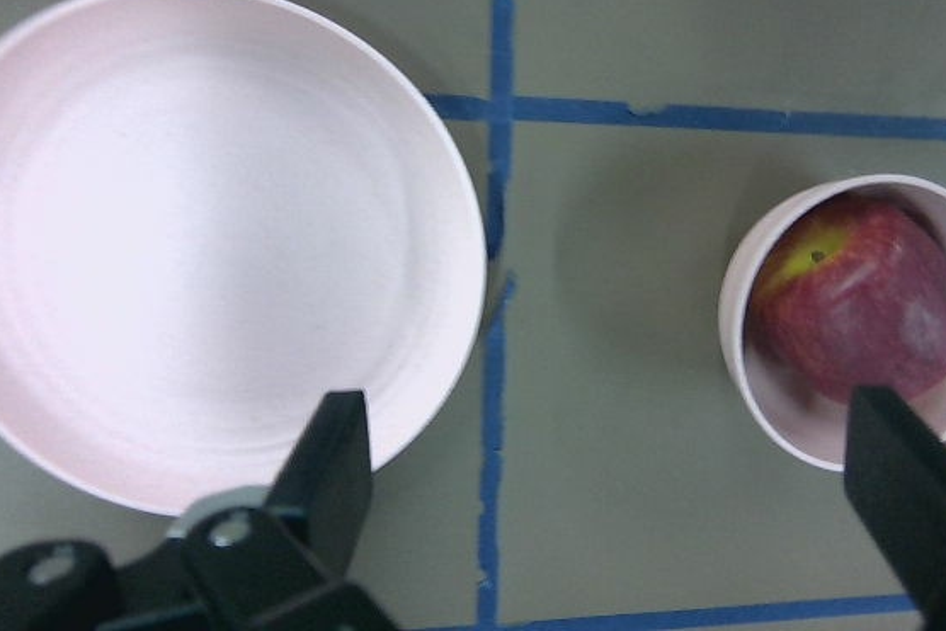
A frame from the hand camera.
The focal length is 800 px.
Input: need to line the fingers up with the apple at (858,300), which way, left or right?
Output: right
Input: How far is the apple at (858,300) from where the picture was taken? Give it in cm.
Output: roughly 31.0 cm
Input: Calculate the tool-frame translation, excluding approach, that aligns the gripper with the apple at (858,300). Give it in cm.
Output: 10.6 cm to the right, 2.4 cm down
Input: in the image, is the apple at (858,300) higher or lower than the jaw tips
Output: higher
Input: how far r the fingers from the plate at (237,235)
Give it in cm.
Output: roughly 20.2 cm
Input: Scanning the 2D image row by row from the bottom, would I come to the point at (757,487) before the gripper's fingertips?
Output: yes
